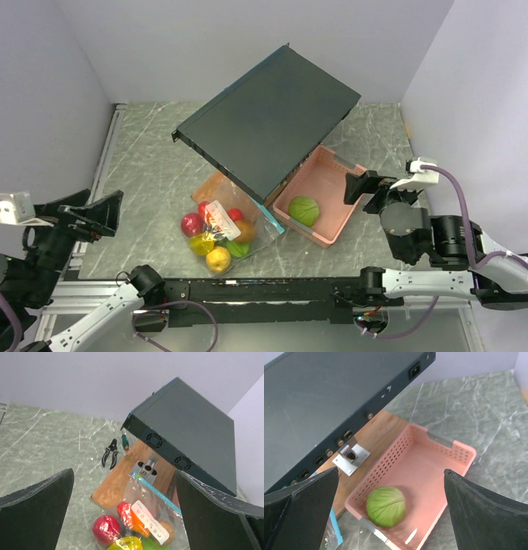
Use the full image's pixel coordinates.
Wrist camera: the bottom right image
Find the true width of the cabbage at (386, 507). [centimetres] 9.4
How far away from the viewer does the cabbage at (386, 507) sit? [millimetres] 409
